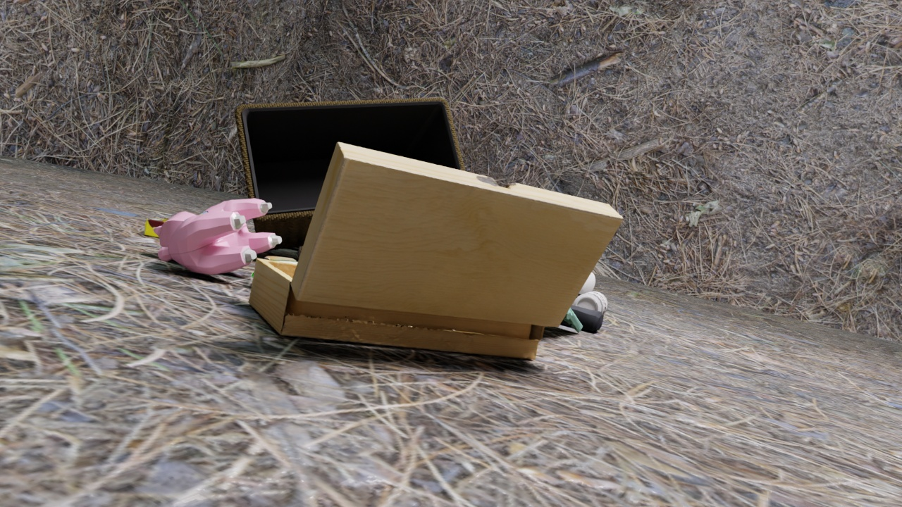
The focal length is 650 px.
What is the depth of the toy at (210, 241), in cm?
72.6
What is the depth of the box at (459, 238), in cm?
55.8
